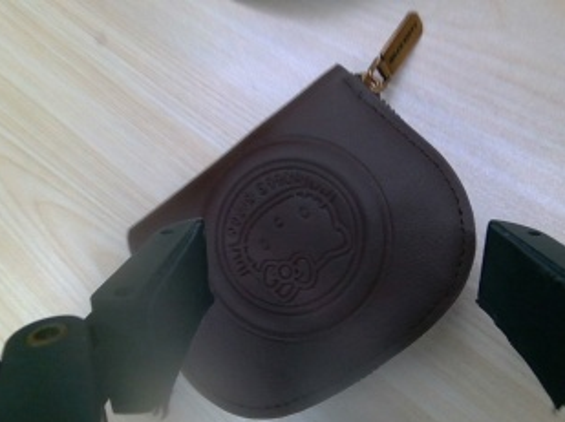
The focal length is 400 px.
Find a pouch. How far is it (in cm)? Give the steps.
Position in the image: (324, 247)
Endpoints: (225, 156), (387, 358)
Span in pixels = √((387 - 225)² + (358 - 156)²) = 259 px
Actual span ≈ 8.3 cm
Depth = focal length · actual span / span in pixels = 400 · 8.3 / 259 = 12.8 cm
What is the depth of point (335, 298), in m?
0.12
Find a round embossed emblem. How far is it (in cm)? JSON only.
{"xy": [291, 238], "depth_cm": 12.6}
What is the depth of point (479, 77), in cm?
14.0
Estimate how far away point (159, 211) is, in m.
0.14
